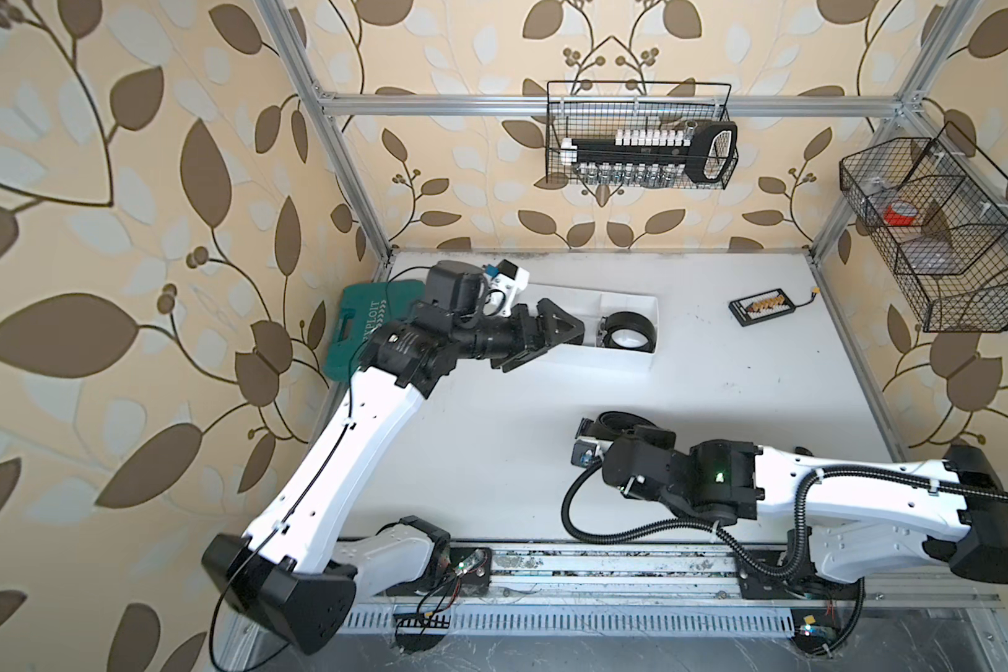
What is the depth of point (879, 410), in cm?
99.4
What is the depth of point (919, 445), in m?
0.909
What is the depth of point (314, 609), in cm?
39.4
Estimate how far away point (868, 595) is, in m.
0.738
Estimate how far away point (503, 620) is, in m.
0.718
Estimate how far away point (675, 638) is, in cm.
70.2
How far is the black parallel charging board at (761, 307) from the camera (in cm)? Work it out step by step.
Physical size ≈ 14.6 cm
Edges: (733, 315), (789, 299)
Size in the image = √((789 - 733)² + (315 - 299)²) = 58 px
Focal length ≈ 460 px
Distance = focal length × physical size / size in the image = 460 × 14.6 / 58 = 115.8 cm
